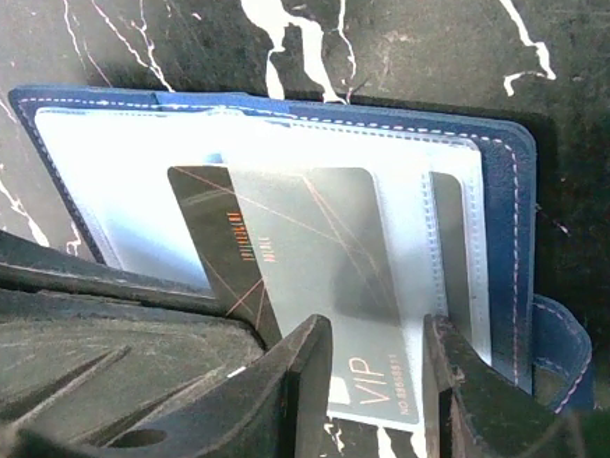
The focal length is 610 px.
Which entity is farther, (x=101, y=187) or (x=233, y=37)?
(x=101, y=187)

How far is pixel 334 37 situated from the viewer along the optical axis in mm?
130

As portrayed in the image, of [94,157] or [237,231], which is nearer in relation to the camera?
[237,231]

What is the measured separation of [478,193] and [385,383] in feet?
0.230

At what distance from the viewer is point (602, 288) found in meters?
0.120

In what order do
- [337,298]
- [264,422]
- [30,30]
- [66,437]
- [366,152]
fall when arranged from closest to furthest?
[264,422]
[366,152]
[337,298]
[66,437]
[30,30]

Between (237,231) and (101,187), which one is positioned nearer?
(237,231)

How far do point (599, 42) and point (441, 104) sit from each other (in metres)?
0.034

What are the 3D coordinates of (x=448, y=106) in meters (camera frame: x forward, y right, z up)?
(0.121, 0.029, 0.025)

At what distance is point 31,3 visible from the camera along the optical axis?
0.190 meters

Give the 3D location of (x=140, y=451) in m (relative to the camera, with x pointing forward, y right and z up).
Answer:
(0.066, -0.017, -0.023)

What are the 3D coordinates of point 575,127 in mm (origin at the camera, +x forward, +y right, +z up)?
(106, 50, 19)

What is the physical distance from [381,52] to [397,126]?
0.60 inches

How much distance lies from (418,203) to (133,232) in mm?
100

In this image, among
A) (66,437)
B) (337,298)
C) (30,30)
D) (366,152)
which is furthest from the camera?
(30,30)

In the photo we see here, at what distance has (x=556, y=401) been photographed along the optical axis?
0.129m

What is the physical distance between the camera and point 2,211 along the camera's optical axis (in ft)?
0.935

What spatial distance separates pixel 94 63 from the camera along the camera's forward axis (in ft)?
0.614

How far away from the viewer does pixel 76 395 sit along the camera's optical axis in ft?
0.564

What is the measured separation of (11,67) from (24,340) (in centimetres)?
10.0

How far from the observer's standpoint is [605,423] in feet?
0.110

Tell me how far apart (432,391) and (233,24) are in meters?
0.097

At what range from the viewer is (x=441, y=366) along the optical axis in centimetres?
10.8
